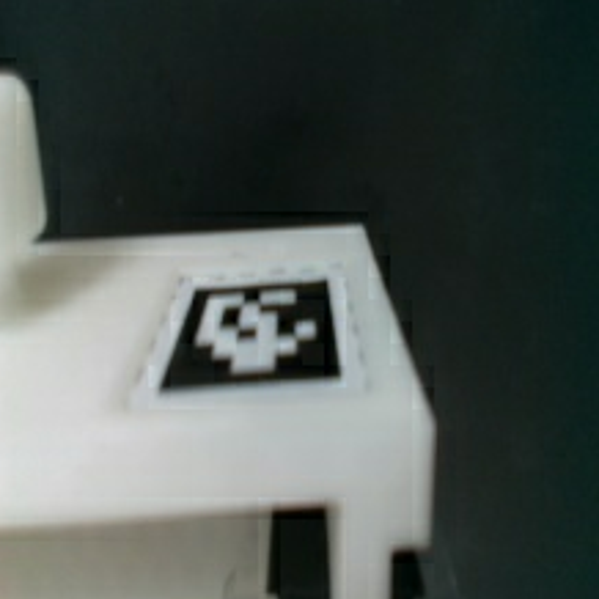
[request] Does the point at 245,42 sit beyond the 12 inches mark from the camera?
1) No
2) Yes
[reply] 1
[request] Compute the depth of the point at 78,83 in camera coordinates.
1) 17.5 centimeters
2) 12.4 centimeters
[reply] 2
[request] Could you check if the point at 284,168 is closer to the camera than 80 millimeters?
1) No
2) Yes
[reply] 1
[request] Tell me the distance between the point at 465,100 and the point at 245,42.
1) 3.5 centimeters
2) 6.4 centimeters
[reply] 2
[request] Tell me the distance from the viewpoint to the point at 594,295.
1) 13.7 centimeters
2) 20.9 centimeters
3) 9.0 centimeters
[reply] 1
